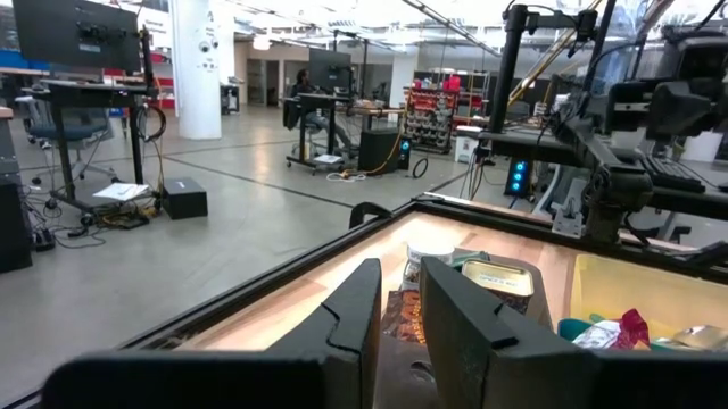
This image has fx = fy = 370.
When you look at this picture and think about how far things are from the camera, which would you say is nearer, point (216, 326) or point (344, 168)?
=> Point (216, 326).
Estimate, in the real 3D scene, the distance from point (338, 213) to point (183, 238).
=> 1.25 meters.
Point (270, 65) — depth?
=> 6.12 meters.
